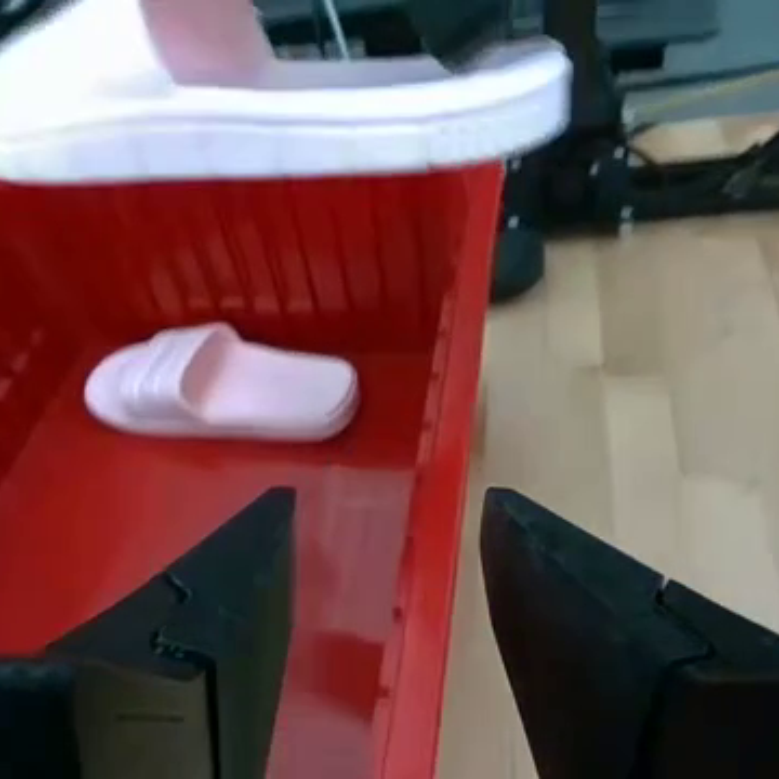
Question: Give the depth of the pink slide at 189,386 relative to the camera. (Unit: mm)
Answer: 594 millimeters

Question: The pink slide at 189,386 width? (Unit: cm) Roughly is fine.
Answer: 10 centimeters

